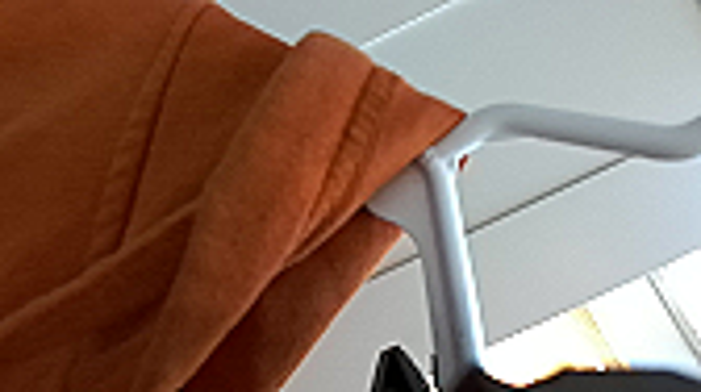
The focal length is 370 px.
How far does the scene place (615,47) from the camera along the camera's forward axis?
1.024 feet

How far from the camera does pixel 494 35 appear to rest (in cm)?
32.2

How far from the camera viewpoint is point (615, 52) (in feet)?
1.023

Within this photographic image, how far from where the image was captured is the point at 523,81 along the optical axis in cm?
31.7

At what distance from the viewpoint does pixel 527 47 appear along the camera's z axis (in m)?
0.316

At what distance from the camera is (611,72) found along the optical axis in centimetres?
31.3
